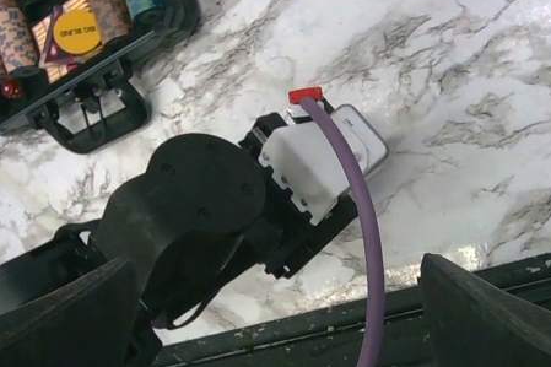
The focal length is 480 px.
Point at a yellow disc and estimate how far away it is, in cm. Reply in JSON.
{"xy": [76, 33], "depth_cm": 48.6}
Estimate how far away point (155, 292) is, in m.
0.232
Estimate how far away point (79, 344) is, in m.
0.108
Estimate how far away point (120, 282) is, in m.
0.134
